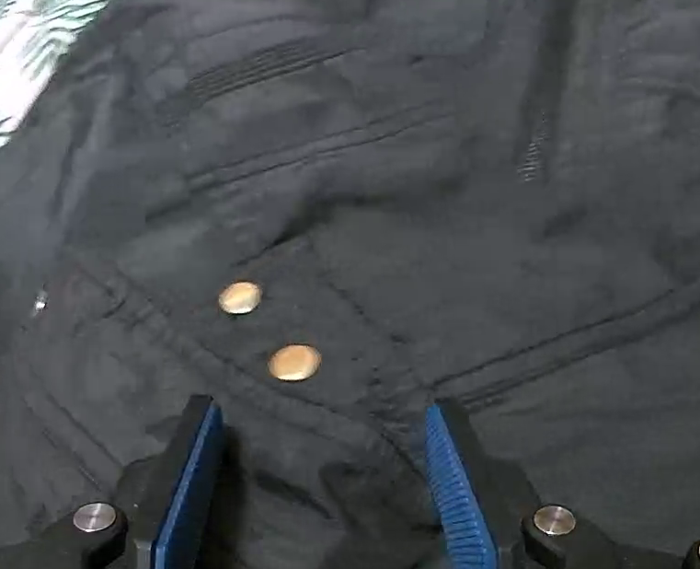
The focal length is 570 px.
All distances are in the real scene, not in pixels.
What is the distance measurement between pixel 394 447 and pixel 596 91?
0.493 ft

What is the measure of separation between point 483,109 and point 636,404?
12.0 centimetres

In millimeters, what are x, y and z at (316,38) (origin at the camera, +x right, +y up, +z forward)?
(-13, 98, 212)

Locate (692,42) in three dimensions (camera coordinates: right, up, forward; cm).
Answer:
(14.3, 9.8, 19.0)

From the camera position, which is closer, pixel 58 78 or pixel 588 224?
pixel 588 224

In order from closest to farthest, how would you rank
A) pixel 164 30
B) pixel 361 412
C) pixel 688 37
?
pixel 361 412
pixel 688 37
pixel 164 30

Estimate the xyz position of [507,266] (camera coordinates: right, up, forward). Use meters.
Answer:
(0.047, 0.005, 0.166)

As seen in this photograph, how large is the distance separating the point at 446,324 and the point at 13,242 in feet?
0.57

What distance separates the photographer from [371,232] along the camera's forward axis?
17.6cm

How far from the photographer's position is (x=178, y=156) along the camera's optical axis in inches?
7.77

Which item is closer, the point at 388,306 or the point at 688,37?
the point at 388,306

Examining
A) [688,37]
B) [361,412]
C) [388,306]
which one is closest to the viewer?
[361,412]

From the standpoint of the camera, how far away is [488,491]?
0.275 feet

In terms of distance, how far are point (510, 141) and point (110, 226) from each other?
0.14m

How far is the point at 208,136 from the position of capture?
198 mm

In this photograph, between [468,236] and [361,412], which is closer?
[361,412]

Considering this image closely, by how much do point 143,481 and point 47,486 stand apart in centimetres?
8.2

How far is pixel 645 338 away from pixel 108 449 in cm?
15.0

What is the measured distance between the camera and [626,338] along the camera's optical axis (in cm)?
14.5

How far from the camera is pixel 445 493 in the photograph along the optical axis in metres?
0.09

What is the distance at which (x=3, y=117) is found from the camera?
0.29 metres

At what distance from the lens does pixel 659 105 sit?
18.1cm

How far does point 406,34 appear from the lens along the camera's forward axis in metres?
0.23
